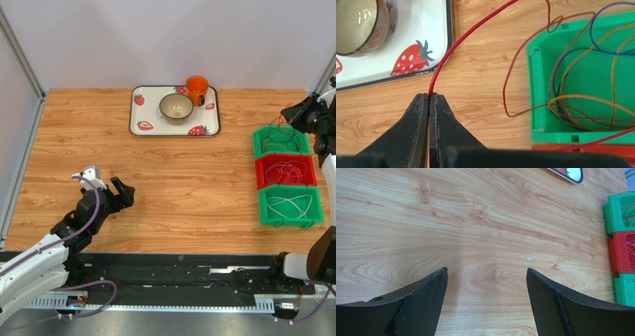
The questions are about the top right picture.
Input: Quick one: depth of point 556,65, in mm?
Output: About 384 millimeters
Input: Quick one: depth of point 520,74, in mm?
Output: About 424 millimeters
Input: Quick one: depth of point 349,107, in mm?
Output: About 551 millimeters
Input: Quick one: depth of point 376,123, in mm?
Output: About 514 millimeters
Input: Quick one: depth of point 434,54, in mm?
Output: About 485 millimeters
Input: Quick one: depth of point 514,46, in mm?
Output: About 435 millimeters
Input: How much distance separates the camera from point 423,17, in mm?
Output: About 509 millimeters
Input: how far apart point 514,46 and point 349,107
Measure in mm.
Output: About 333 millimeters
